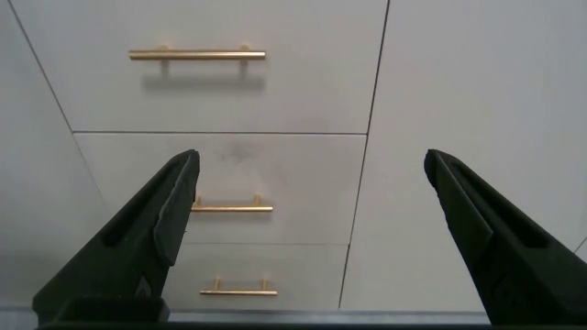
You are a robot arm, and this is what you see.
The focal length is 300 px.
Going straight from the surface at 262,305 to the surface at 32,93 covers 60.8 centimetres.
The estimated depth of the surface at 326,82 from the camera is 37.7 centimetres.
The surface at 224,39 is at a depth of 33.9 centimetres.
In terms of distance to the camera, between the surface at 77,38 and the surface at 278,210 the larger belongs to the surface at 278,210.
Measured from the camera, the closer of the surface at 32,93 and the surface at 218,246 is the surface at 32,93.
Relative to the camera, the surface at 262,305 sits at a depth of 71.9 centimetres.
